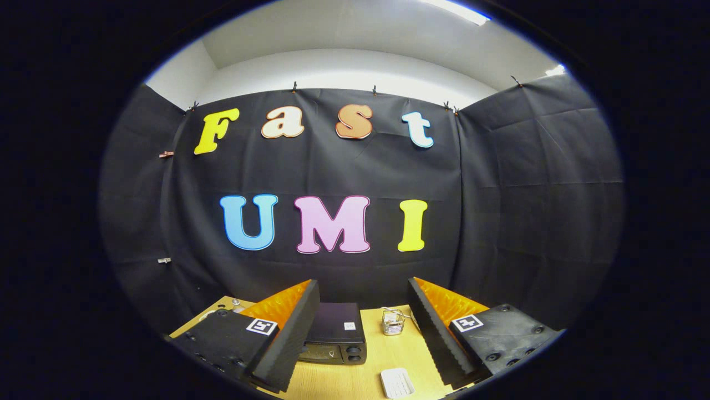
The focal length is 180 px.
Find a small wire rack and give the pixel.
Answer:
(392,322)

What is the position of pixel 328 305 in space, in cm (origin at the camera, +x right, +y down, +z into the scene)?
(-10.8, 37.5, 52.0)

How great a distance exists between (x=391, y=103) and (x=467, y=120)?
0.576 metres

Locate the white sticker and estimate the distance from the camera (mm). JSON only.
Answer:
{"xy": [349, 325], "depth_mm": 396}

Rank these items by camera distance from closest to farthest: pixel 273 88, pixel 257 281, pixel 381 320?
pixel 381 320 → pixel 257 281 → pixel 273 88

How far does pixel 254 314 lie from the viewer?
7.8 cm

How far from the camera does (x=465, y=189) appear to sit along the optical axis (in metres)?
1.004

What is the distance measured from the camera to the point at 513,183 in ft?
2.311

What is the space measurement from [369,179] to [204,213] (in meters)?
0.955

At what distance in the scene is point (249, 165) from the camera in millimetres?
805

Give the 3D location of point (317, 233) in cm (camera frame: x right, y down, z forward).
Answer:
(-20.6, 14.0, 84.3)

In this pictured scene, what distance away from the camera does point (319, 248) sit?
83.8cm

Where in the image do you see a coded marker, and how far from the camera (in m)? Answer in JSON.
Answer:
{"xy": [262, 325], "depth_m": 0.061}

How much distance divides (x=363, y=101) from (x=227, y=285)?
1483 mm

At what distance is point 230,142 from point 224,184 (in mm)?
291

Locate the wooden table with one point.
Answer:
[383,350]

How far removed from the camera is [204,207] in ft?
2.409

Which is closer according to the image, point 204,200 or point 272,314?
point 272,314

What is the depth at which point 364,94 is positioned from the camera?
3.159 feet

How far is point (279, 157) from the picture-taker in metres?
0.841

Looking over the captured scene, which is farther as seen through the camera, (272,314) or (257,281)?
(257,281)
